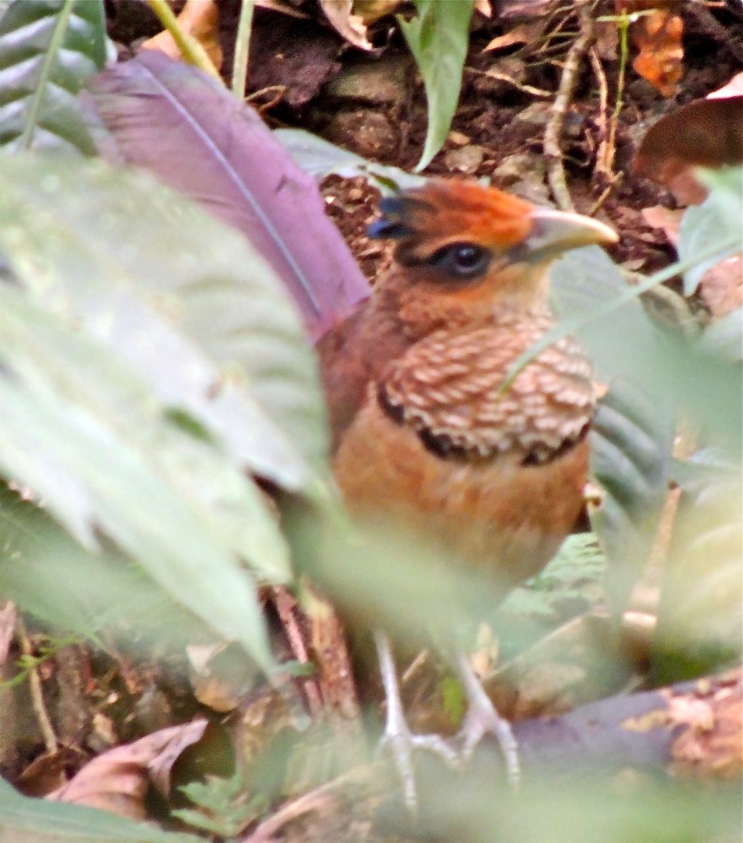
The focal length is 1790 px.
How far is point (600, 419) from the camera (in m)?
0.763
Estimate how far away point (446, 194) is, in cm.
72.8
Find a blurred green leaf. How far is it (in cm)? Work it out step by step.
Position in the image: (629, 481)
Endpoints: (622, 610), (631, 384)
Size in the image = sqrt((631 - 622)^2 + (610 - 384)^2) = 226 px
True size: about 9.2 cm
Distance = focal length * true size / size in the image = 1790 * 9.2 / 226 = 72.9 cm
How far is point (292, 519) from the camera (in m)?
0.735
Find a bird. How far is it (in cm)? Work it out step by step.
Position in the image: (464, 406)
Endpoints: (413, 801), (468, 182)
Size in the image = sqrt((468 - 413)^2 + (801 - 182)^2) = 621 px
True size: about 25.4 cm
Distance = focal length * true size / size in the image = 1790 * 25.4 / 621 = 73.2 cm
